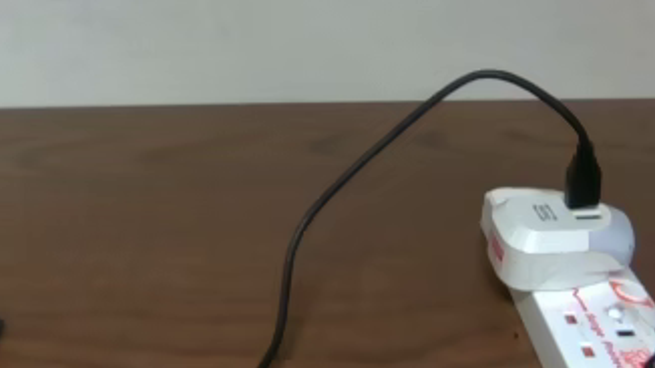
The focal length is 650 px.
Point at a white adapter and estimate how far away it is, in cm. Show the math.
Pixel: (555, 246)
Edge pixels: (489, 240), (633, 240)
Apparent span = 633 - 489 = 144 px
Real span ≈ 7.1 cm
Depth = focal length · real span / apparent span = 650 · 7.1 / 144 = 32.0 cm
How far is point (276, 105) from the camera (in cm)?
62.1
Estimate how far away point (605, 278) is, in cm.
33.6
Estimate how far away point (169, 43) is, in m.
0.60
